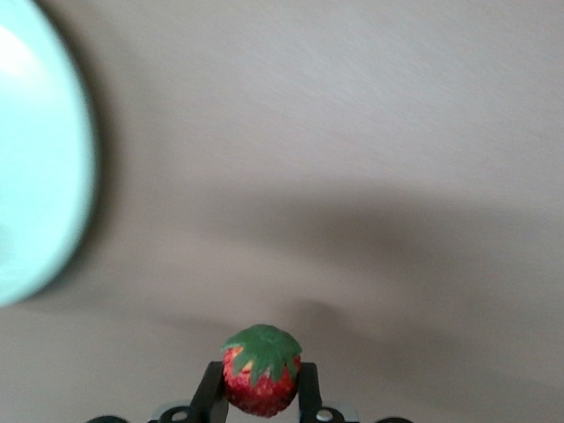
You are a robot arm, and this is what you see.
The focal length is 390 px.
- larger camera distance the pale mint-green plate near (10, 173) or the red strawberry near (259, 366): the pale mint-green plate
